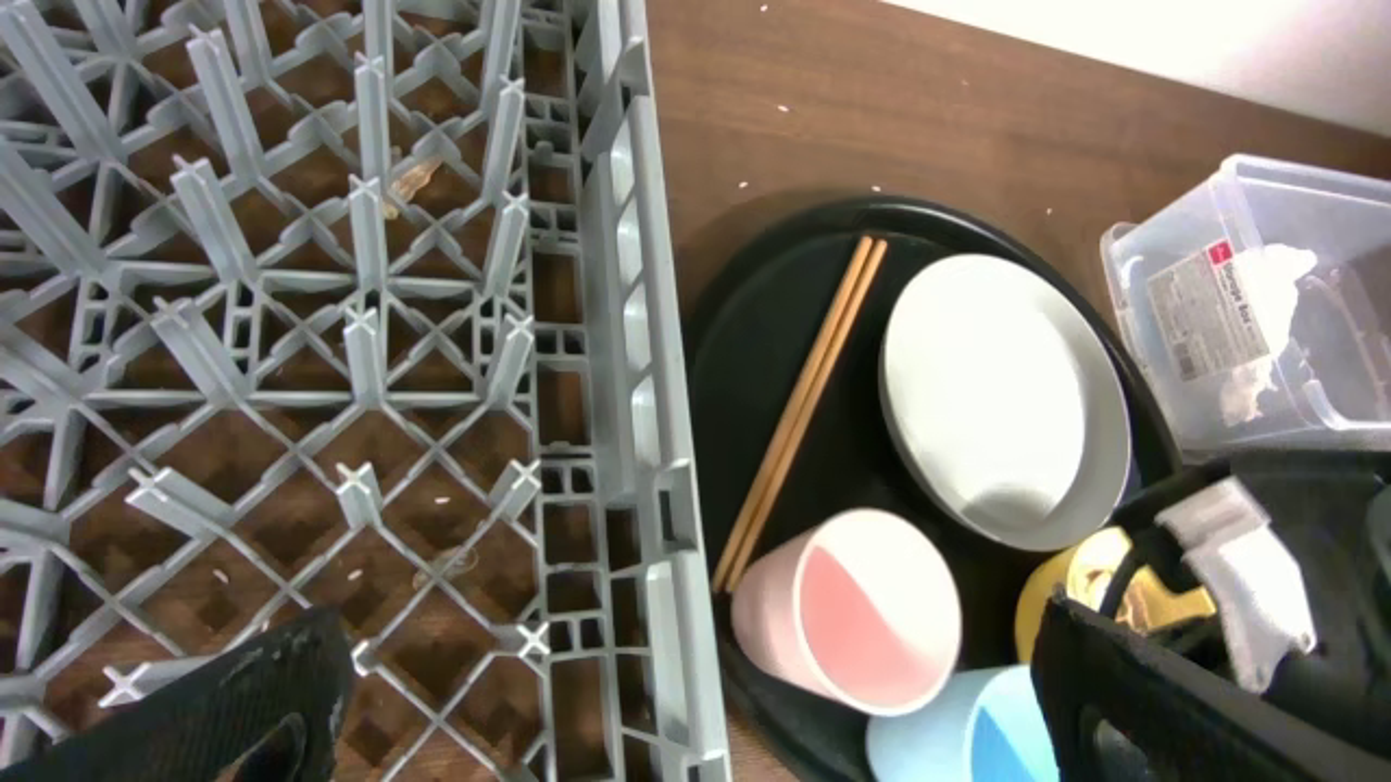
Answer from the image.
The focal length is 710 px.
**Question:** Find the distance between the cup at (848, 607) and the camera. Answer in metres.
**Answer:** 0.309 m, roughly.

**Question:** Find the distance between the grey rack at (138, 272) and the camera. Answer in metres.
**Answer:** 0.285 m, roughly.

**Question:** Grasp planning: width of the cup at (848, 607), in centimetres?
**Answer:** It measures about 9.3 cm.

